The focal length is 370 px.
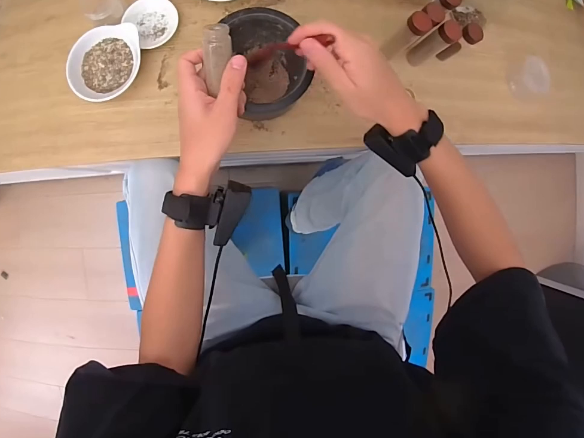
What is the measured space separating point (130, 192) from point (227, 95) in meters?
0.331

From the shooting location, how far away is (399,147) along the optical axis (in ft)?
1.277

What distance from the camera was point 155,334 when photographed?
35.9 cm

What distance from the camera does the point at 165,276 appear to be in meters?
0.361

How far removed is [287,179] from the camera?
4.484ft

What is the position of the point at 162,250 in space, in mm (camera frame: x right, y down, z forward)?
(-131, 34, 360)

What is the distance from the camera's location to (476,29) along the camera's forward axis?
1.424 ft

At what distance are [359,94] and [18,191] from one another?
138.0cm

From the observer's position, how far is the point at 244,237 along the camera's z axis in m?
1.073

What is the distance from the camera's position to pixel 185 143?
34.5cm

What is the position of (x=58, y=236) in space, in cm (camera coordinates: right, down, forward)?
(-88.9, 8.5, 120.5)

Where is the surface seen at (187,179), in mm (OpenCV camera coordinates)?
(-101, -38, 346)

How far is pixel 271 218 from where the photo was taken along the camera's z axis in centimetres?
109.4

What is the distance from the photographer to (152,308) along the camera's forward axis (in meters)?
0.364
